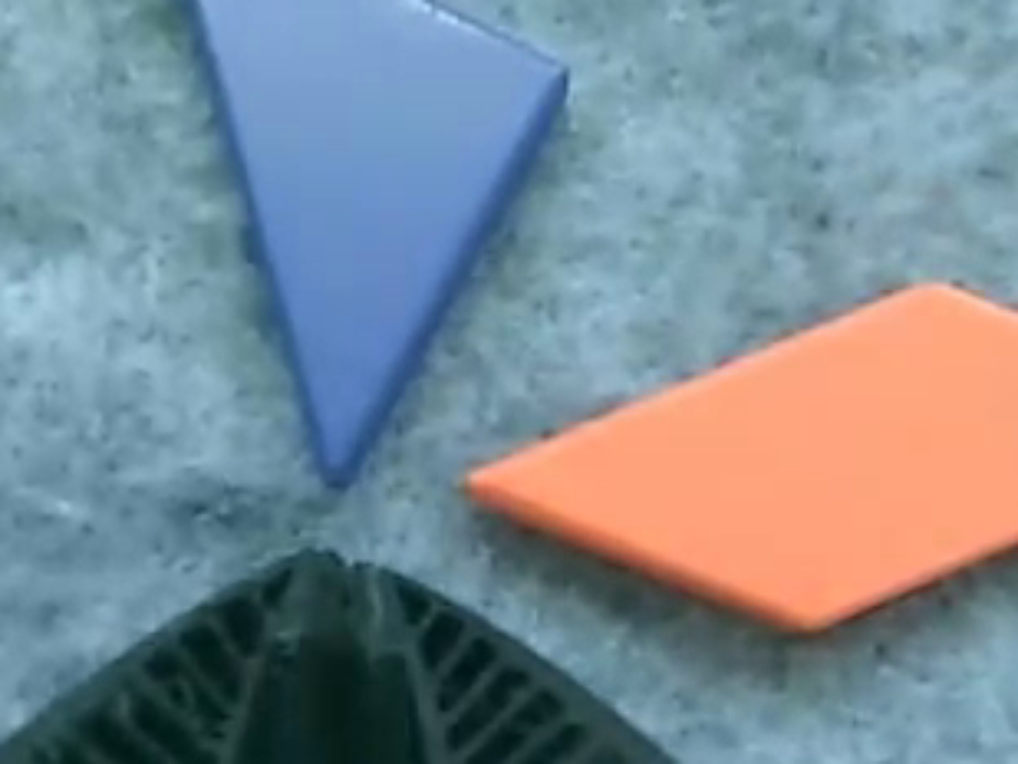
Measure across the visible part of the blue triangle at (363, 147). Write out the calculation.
Actual span: about 3.4 cm
Opposite edges: (241, 180), (565, 93)
Apparent span = sqrt((565 - 241)^2 + (180 - 93)^2) = 335 px
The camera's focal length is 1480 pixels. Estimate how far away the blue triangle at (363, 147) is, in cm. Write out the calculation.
Distance from the camera = focal length * actual span / apparent span = 1480 * 3.4 / 335 = 15.0 cm
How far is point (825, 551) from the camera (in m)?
0.14
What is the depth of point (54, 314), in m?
0.15
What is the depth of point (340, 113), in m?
0.15
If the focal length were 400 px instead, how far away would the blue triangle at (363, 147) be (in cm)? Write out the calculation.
Distance from the camera = focal length * actual span / apparent span = 400 * 3.4 / 335 = 4.1 cm
